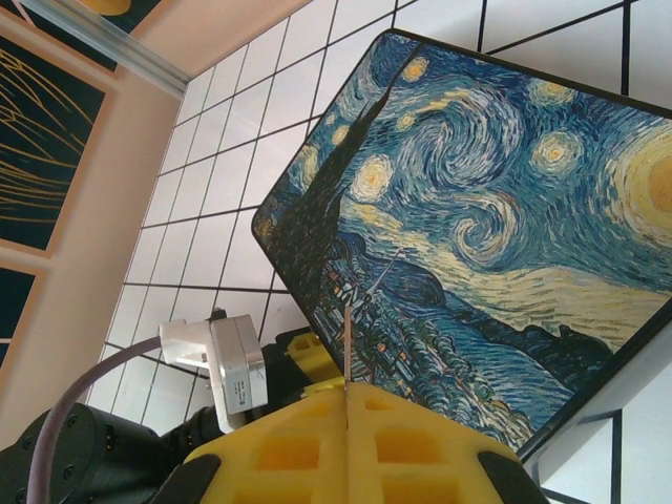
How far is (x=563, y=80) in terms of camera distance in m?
0.19

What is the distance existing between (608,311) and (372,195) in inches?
5.36

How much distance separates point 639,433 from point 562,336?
0.303 feet

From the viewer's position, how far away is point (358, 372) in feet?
0.70

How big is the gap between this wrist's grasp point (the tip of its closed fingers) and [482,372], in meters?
0.10

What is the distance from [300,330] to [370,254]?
0.10 meters

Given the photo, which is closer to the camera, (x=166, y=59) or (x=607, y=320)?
(x=607, y=320)

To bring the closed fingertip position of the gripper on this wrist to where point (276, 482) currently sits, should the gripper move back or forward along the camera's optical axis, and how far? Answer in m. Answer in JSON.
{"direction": "back", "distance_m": 0.035}

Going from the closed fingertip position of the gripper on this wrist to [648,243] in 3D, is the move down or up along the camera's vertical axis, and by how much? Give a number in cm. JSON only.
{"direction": "up", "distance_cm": 3.9}

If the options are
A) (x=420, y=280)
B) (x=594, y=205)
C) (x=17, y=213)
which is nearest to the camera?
(x=594, y=205)

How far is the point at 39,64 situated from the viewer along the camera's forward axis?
68.6cm

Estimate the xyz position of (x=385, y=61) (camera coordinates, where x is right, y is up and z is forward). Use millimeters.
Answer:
(33, 129, 274)

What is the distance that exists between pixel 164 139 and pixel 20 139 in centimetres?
23.2

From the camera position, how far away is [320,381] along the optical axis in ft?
0.92

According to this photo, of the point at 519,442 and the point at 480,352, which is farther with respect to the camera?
the point at 480,352

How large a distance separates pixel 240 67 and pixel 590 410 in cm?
65.4

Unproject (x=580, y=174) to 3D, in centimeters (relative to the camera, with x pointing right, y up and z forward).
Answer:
(10.1, 3.4, 17.0)

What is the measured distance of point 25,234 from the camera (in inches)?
26.14

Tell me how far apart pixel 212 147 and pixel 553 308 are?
0.57m

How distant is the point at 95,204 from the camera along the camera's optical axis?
730 mm

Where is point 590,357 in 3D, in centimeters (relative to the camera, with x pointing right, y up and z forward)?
(9.1, -3.6, 14.6)

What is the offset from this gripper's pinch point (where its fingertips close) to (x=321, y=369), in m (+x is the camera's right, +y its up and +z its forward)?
(-0.012, -0.043, 0.192)

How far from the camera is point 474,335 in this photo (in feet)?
0.58

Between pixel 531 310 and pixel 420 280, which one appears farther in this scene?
pixel 420 280

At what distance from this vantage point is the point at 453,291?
192mm

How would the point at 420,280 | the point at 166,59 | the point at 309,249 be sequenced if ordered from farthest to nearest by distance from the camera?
the point at 166,59 → the point at 309,249 → the point at 420,280

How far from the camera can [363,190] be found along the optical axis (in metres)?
0.25
